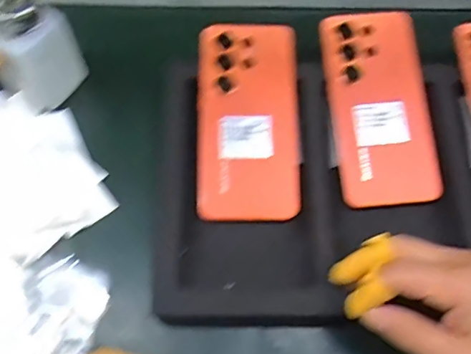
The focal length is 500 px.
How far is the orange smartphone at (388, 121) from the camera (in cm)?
42.2
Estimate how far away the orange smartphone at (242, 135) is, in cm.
41.5
